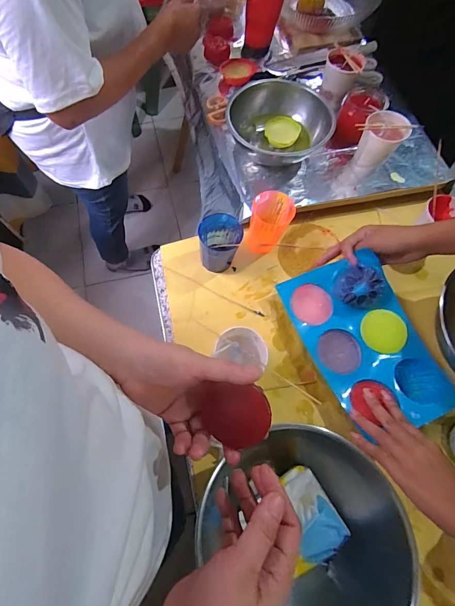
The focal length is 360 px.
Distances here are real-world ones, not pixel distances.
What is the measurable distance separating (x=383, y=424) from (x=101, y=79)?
624mm

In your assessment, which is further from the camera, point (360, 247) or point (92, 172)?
point (92, 172)

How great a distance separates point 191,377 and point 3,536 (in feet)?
0.650

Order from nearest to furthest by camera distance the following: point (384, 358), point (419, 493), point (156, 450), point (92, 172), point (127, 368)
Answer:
1. point (127, 368)
2. point (156, 450)
3. point (419, 493)
4. point (384, 358)
5. point (92, 172)

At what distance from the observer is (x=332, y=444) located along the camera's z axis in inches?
18.36

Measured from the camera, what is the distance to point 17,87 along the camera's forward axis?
0.543m

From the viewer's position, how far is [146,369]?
0.339 m

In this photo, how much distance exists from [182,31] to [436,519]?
0.767 meters

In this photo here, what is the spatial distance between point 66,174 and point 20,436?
755 millimetres

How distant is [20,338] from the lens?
7.07 inches

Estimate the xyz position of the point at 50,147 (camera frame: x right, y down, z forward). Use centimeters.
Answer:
(-37.1, -32.7, 67.3)

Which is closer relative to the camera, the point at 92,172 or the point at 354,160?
the point at 354,160

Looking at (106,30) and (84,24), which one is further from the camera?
(106,30)

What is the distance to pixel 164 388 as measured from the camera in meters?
0.348

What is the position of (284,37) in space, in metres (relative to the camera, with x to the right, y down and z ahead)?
(0.124, -0.608, 0.779)

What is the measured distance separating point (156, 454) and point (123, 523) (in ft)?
0.397

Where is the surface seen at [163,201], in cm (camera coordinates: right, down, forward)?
(-28.5, -44.1, 146.5)

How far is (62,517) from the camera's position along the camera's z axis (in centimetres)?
18.6

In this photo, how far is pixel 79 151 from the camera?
69.9 centimetres

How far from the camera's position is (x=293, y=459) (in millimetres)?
505

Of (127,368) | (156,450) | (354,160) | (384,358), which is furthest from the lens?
(354,160)

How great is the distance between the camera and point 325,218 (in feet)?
2.258

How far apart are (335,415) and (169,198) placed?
1.181m
